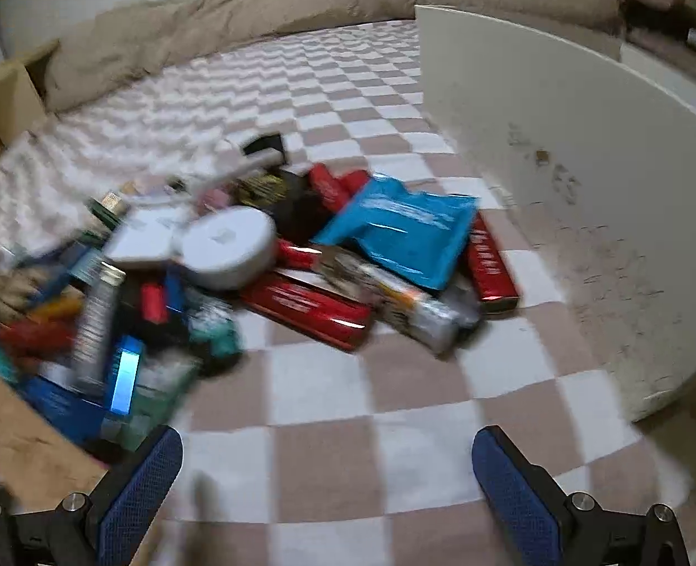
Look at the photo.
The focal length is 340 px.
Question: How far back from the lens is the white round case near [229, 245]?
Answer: Roughly 164 mm from the viewpoint.

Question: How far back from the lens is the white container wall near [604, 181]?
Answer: Roughly 100 mm from the viewpoint.

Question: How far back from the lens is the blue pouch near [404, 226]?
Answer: Roughly 155 mm from the viewpoint.

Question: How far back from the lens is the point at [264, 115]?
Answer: Roughly 333 mm from the viewpoint.

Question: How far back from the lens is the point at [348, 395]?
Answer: Roughly 125 mm from the viewpoint.

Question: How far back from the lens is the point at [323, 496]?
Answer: Roughly 99 mm from the viewpoint.

